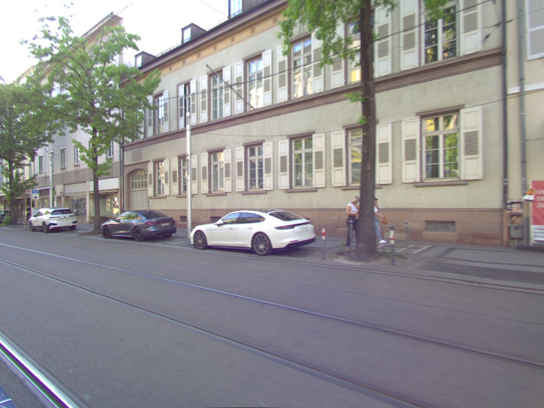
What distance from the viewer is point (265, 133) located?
1718cm

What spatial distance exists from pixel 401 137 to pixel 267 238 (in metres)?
6.75

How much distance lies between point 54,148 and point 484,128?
37.5 m

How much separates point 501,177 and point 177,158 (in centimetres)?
1692

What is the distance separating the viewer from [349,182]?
1464cm

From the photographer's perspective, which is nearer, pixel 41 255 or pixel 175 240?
pixel 41 255

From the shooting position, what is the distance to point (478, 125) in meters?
11.7

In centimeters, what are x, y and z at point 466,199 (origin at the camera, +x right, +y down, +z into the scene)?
(655, -15, 1201)

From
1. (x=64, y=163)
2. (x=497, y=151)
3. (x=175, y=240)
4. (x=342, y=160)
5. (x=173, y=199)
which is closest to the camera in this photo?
(x=497, y=151)

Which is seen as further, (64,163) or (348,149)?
(64,163)

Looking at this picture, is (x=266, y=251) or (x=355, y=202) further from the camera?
(x=355, y=202)

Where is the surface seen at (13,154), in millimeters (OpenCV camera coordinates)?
(-23486, -4380, 29069)

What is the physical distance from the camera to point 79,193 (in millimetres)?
30746

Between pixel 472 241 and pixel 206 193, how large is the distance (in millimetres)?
13309

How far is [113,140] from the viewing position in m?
22.0

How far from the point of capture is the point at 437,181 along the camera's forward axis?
490 inches

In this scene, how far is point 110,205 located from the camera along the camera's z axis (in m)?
30.5

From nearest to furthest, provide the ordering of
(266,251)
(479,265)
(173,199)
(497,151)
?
1. (479,265)
2. (266,251)
3. (497,151)
4. (173,199)

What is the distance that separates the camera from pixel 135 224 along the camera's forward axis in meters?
15.3

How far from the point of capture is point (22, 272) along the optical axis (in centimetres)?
773

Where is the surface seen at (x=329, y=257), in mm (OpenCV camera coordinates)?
(1625, 1497, 9893)

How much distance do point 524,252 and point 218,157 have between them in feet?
47.4

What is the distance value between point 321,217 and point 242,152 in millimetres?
5720
